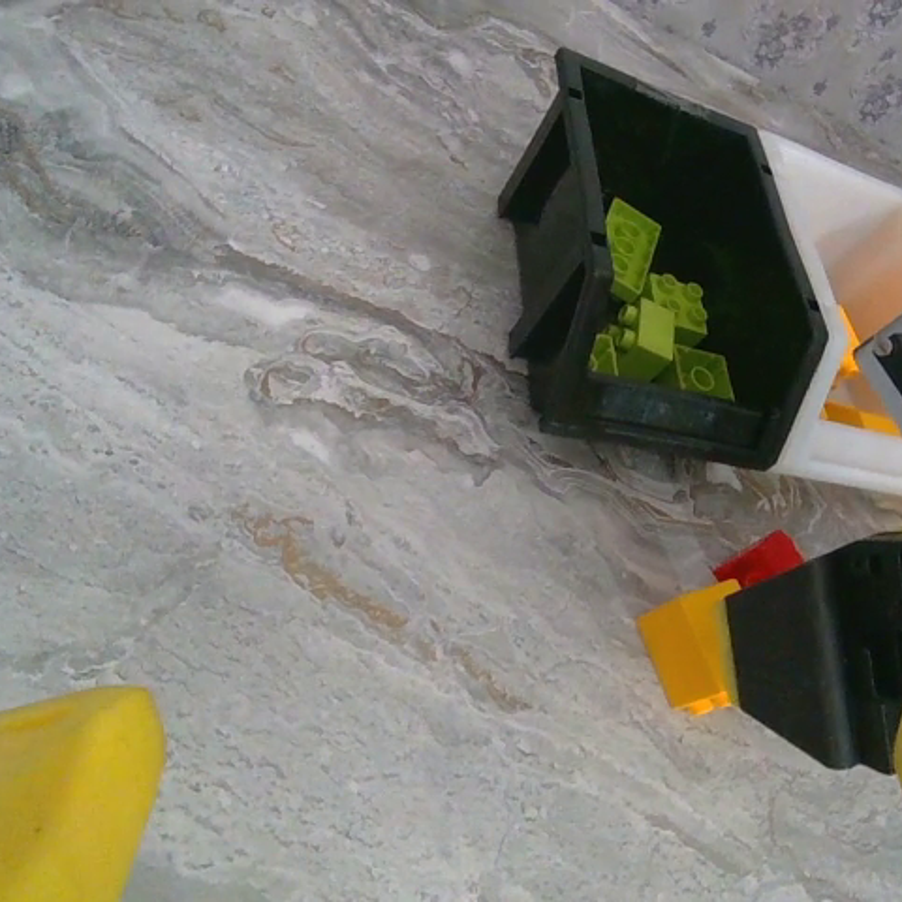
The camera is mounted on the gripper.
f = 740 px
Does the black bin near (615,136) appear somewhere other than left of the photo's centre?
yes
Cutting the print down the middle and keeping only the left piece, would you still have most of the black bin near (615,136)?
no
